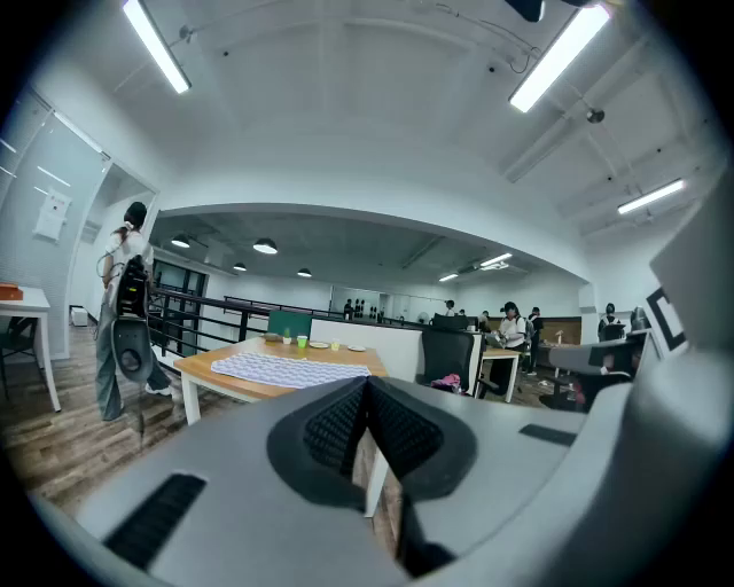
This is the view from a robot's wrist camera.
Query: the depth at pixel (327, 321)?
Result: 5.2 feet.
Query: Given pixel (453, 382) and pixel (266, 351), return the one closer to the camera.
Result: Pixel (266, 351).
Query: Is pixel (396, 220) located more distant from the camera compared to pixel (374, 280)?
Result: No.
Query: I'd like the distance from the camera to pixel (434, 141).
Result: 6.5 feet.
